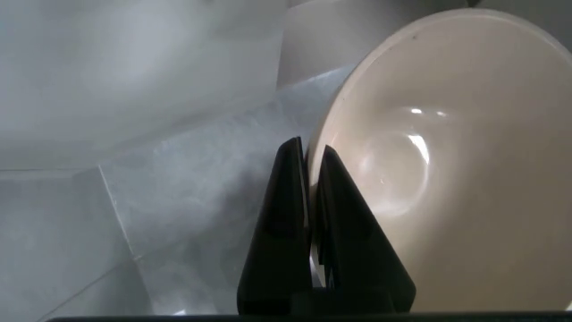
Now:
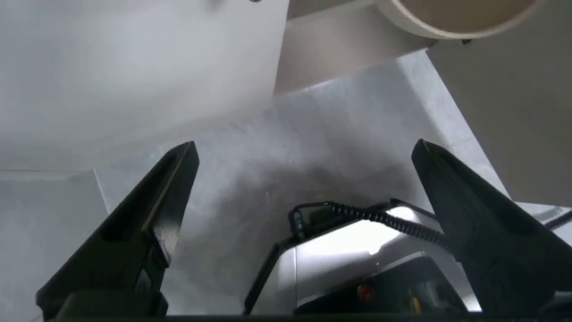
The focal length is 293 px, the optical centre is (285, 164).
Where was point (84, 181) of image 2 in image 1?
[89, 177]
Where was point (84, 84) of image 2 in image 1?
[78, 83]
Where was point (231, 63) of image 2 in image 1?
[229, 56]
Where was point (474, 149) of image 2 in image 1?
hidden
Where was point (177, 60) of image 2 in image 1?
[173, 55]
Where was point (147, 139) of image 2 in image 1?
[150, 134]
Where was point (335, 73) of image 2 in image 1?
[340, 64]
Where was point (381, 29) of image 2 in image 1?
[387, 16]
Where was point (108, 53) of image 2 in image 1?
[100, 50]
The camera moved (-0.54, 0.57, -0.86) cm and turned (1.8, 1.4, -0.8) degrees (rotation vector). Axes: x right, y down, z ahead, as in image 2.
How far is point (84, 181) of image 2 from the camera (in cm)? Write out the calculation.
Same point in image 1: (89, 177)
Lens distortion: small
Corrected for the turn = (89, 177) rotated by (-1.8, -1.4, 0.8) degrees = (78, 184)
Disparity in x = 78 - 84 = -6 px, too small to triangulate
Depth: about 63.7 cm
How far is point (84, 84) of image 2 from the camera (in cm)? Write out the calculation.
Same point in image 1: (78, 83)
Lens distortion: small
Corrected for the turn = (78, 83) rotated by (-1.8, -1.4, 0.8) degrees = (70, 89)
Disparity in x = 70 - 84 = -14 px
Pixels from centre = 70 - 285 = -215 px
Depth = (focal length * move right - pixels from centre * move ahead) / disparity = (293 * (-0.54) - (-215) * (-0.86)) / (-14) = (-158.22 - 184.9) / (-14) = -343.12 / (-14) = 24.5 cm
